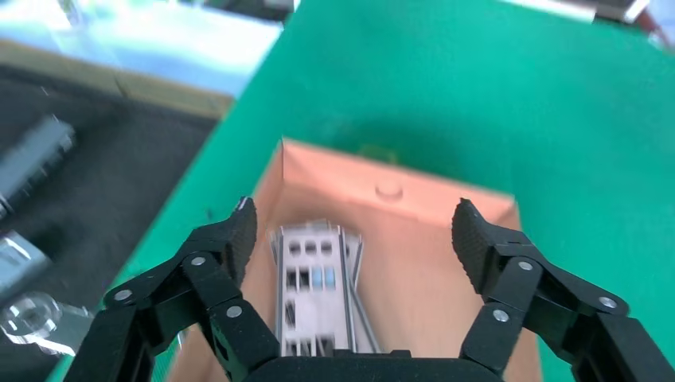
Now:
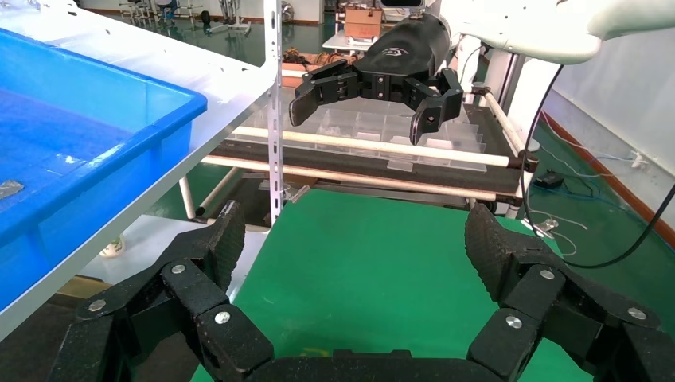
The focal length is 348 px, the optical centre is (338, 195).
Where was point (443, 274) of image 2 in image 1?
[552, 83]
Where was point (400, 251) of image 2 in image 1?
[488, 47]
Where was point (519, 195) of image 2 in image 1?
[631, 18]
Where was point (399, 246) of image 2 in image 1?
[485, 41]
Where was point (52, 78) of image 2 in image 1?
out of view
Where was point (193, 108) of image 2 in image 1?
out of view
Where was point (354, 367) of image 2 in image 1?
on the gripper
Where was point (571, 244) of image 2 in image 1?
hidden
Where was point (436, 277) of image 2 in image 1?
[542, 86]
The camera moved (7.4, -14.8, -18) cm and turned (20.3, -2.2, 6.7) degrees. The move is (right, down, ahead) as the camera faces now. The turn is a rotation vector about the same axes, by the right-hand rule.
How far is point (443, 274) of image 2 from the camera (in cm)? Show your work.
In image 1: (552, 83)
Lens distortion: small
With the camera's turn undone = (552, 83) rotated by (-20.3, 2.2, -6.7) degrees = (550, 185)
Parallax in x = 550 - 443 = 107 px
Pixels from centre = 550 - 338 = 212 px
Depth = (focal length · move right - pixels from centre · move ahead) / parallax = (348 · 7.4 - 212 · (-18)) / 107 = (2575.2 - (-3816)) / 107 = 6391.2 / 107 = 59.7 cm
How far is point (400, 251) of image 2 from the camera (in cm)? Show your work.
In image 1: (488, 47)
Lens distortion: small
With the camera's turn undone = (488, 47) rotated by (-20.3, 2.2, -6.7) degrees = (480, 161)
Parallax in y = 161 - 251 = -90 px
Pixels from centre = 161 - 195 = -34 px
Depth = (focal length · move down - pixels from centre · move ahead) / parallax = (348 · (-14.8) - (-34) · (-18)) / (-90) = (-5150.4 - 612) / (-90) = -5762.4 / (-90) = 64.0 cm
